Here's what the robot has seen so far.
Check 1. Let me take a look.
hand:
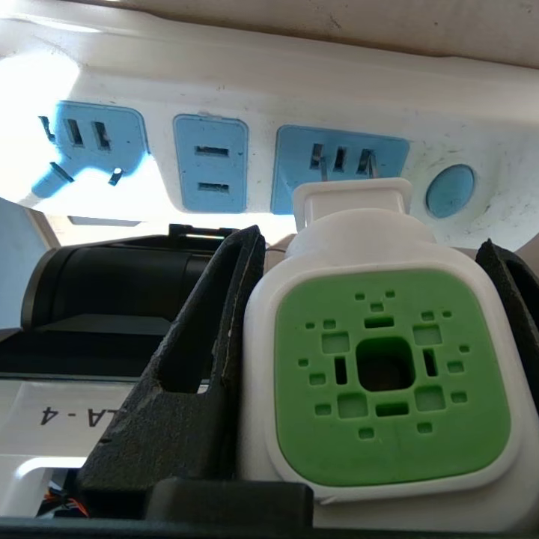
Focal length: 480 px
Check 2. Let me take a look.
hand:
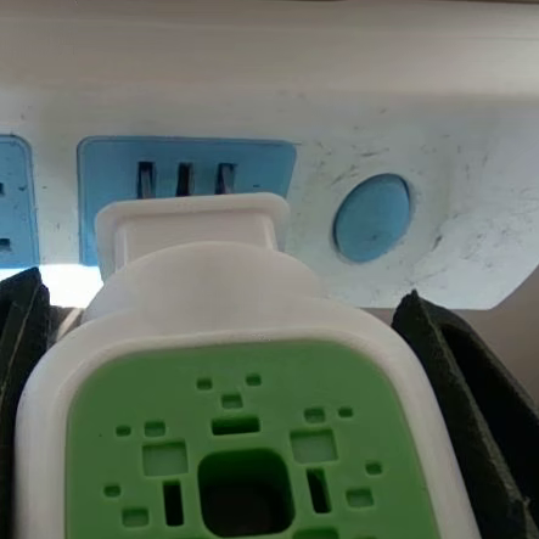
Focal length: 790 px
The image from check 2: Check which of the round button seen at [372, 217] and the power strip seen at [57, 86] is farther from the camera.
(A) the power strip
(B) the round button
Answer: B
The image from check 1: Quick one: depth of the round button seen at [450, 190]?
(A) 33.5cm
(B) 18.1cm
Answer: B
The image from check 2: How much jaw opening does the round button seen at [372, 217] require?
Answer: 1.7cm
